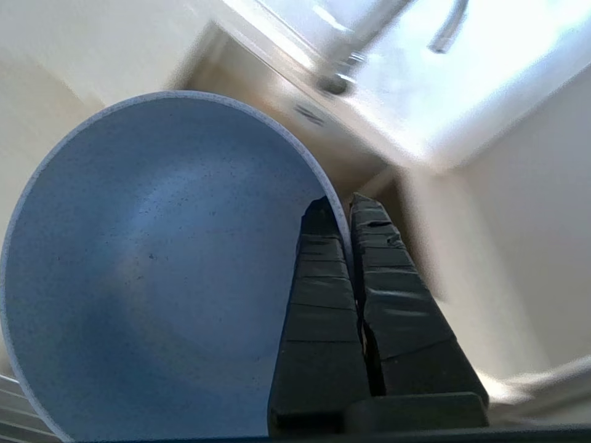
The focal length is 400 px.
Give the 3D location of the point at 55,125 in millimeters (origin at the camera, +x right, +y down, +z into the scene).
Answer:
(-231, -92, 393)

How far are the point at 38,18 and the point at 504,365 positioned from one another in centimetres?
82.3

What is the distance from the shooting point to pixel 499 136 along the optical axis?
3.249 feet

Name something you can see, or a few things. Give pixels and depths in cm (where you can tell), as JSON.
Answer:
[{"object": "faucet", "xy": [348, 55], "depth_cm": 90.4}, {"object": "blue-grey bowl", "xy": [151, 264]}]

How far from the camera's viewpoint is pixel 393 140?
1040mm

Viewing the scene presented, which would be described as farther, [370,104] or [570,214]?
[370,104]

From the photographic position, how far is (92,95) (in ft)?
1.493

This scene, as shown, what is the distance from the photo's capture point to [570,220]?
71.3cm

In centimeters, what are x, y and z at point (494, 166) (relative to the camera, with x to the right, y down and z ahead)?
(48.1, -13.3, 95.3)

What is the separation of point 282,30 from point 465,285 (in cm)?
68.0

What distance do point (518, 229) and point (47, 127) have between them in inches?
31.84

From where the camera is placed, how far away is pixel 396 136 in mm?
1038

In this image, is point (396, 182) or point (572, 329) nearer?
point (572, 329)

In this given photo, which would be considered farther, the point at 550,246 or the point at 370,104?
the point at 370,104

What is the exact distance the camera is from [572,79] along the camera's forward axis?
0.885 m

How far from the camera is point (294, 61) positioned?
3.057 feet

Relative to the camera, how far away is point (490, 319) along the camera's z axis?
2.383 feet

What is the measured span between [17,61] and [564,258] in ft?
2.735
